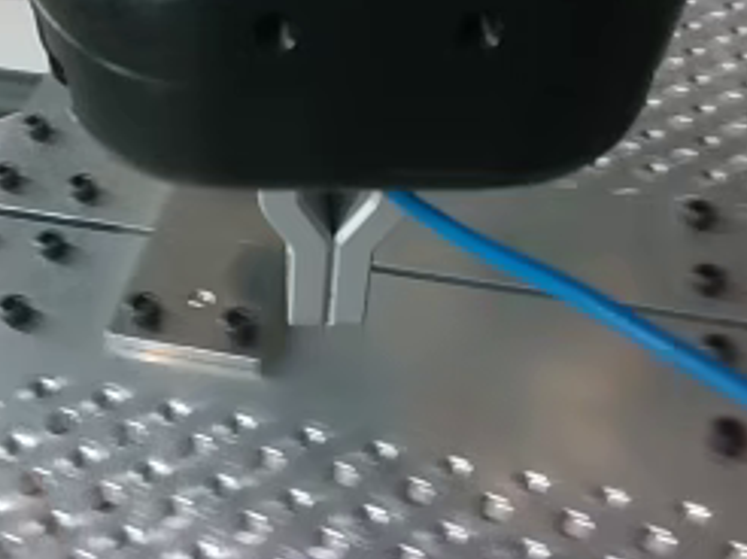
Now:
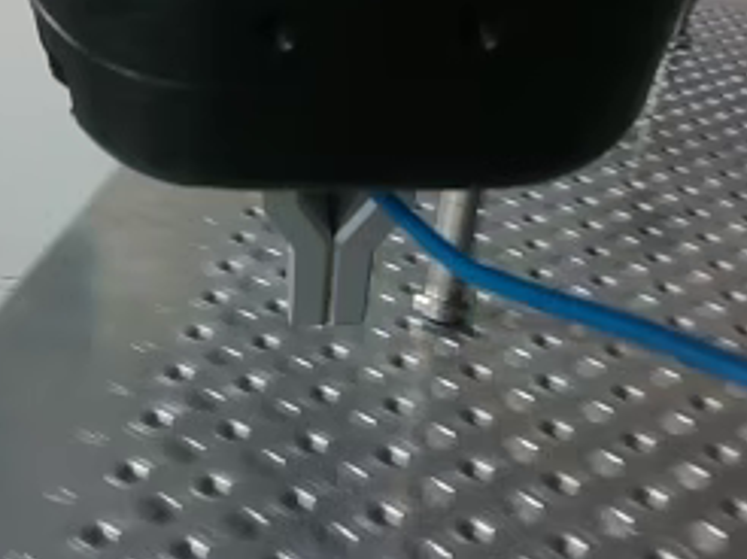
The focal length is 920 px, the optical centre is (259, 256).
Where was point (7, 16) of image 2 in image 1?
out of view
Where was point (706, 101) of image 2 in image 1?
out of view
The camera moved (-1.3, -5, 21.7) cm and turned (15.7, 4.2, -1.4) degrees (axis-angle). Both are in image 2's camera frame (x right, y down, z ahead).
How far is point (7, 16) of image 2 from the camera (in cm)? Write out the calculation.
Match in image 1: out of view, so can't triangulate
Estimated depth ≈ 126.8 cm
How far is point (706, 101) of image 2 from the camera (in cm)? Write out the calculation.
Match in image 1: out of view, so can't triangulate
Estimated depth ≈ 45.2 cm
